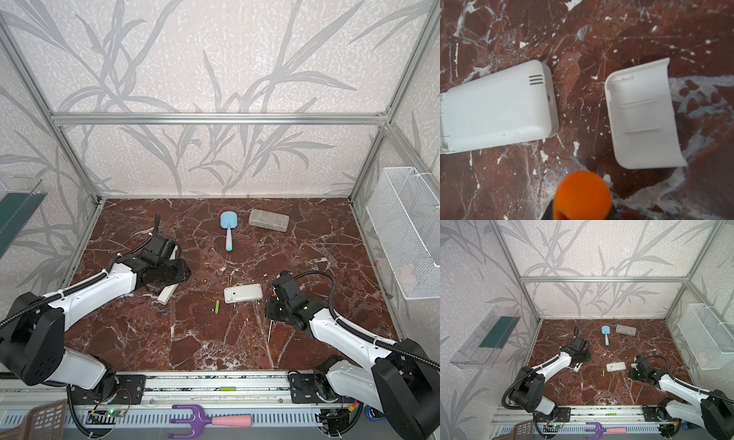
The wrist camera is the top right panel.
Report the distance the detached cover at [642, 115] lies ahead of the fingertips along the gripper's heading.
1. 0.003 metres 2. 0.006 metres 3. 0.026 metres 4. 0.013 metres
3.

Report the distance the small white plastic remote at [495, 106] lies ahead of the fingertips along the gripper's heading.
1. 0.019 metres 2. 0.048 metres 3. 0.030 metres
2.

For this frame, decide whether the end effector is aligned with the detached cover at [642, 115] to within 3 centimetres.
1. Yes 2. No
2.

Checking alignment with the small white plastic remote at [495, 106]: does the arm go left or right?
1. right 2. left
2.

